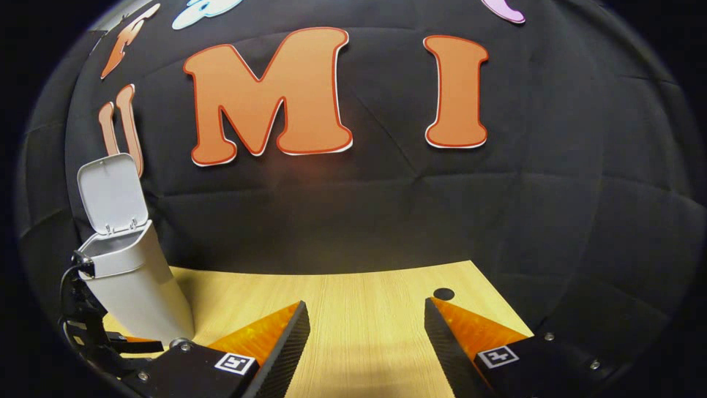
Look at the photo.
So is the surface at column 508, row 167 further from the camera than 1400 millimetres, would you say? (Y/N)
N
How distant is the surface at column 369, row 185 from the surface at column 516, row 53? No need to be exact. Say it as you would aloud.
Six hundred thirty millimetres
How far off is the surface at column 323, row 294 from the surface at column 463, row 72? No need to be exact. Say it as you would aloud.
Seven hundred fifty-five millimetres
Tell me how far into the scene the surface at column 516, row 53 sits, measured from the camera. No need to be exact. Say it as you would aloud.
Four hundred twenty-six millimetres
